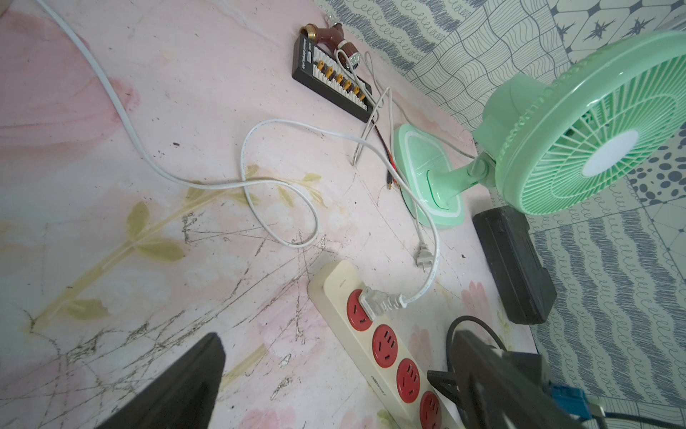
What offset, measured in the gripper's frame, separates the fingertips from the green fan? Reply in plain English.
To get to the green fan: 241 mm right, 37 mm up and 197 mm forward.

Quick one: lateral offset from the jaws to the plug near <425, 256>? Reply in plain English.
Probably 138 mm right.

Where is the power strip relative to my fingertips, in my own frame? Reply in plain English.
46 mm right, 146 mm down and 87 mm forward, relative to the hand.

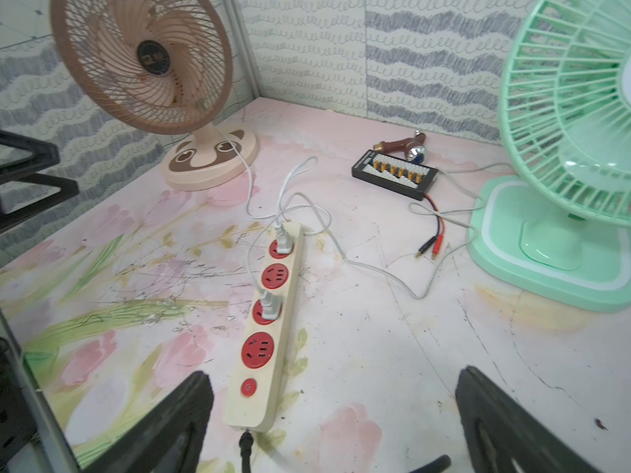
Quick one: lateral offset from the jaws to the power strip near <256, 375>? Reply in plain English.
Probably 79 mm left.

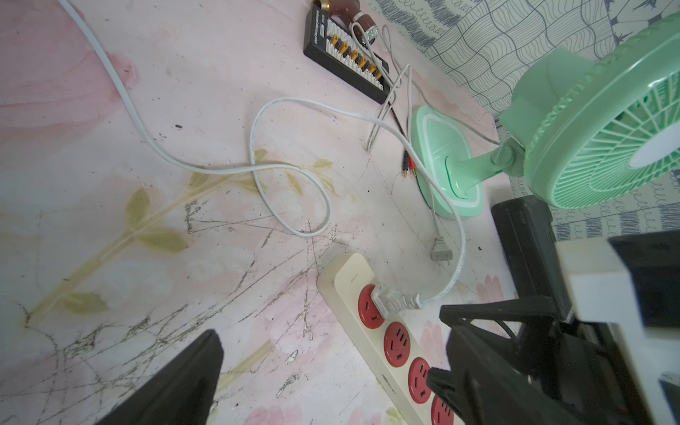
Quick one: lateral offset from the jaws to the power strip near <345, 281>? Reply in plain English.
Probably 9 mm right.

